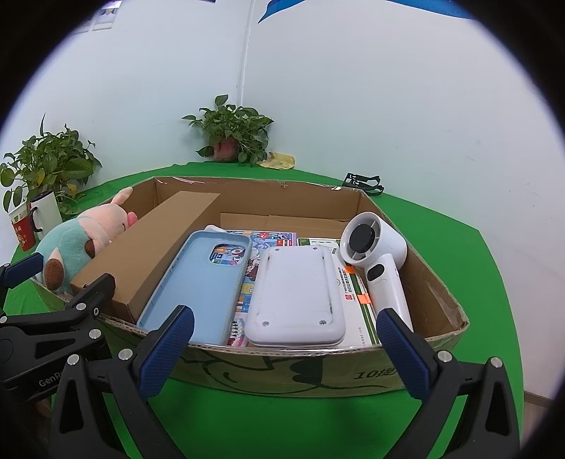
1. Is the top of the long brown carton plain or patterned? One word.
Plain
2. is the white handheld fan at [378, 254] further away than 350 mm from cam
(Y/N)
N
3. How far do you reckon the spot at [208, 282] is from the white handheld fan at [378, 254]? Roughly is fine.
Around 154 mm.
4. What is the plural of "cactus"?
Cacti or cactuses
5. Now determine: the long brown carton at [152, 247] or the open cardboard box at [441, 293], which is farther from the camera?
The long brown carton is deeper.
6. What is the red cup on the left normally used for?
It is normally used for holding drinks.
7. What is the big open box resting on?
It is resting on a bright green surface.
